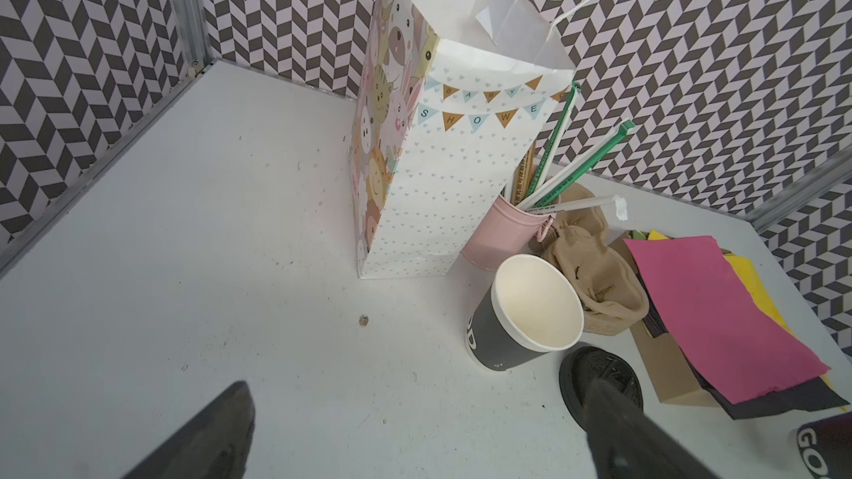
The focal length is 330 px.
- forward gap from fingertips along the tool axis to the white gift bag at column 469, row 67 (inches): 7
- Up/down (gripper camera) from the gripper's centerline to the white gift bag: up
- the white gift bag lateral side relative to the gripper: right
